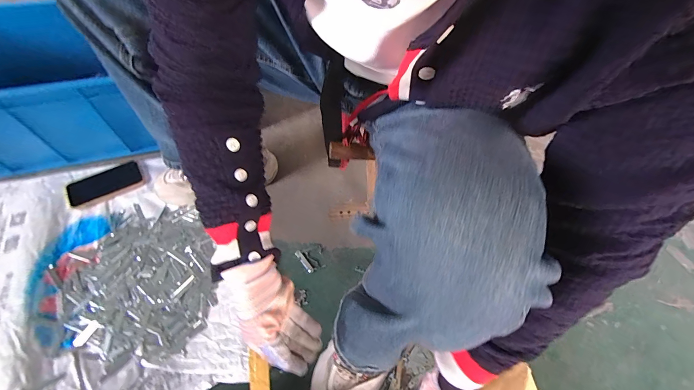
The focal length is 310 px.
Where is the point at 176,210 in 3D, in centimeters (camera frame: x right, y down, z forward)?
(-37.4, 3.4, 67.2)

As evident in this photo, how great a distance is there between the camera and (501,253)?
0.528 ft

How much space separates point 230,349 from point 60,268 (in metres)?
0.383

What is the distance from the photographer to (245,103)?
0.301m

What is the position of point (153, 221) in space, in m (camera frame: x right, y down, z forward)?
(-0.414, 0.058, 0.654)

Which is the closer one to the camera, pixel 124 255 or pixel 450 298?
pixel 450 298

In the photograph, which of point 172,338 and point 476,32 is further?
point 172,338

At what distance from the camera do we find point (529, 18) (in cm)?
16.3

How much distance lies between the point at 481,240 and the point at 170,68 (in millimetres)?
278

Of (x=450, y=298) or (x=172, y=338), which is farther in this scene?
(x=172, y=338)

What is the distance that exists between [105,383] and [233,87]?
54.8 cm

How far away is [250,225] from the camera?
0.315 metres

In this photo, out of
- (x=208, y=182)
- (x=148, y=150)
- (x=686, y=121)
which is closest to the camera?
(x=686, y=121)

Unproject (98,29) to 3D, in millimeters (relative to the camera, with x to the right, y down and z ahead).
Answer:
(-287, -191, 353)

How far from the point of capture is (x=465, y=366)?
355 millimetres

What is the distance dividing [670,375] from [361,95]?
30.78 inches

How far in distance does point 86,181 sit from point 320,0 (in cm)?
72.6

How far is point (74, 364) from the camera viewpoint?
0.519 m

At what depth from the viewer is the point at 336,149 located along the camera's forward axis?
0.510 m

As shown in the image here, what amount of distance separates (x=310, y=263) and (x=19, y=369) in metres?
0.501

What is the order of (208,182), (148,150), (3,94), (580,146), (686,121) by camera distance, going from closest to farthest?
(686,121), (580,146), (208,182), (3,94), (148,150)

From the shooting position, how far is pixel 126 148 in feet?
2.335

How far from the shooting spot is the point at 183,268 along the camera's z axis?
60.6 cm
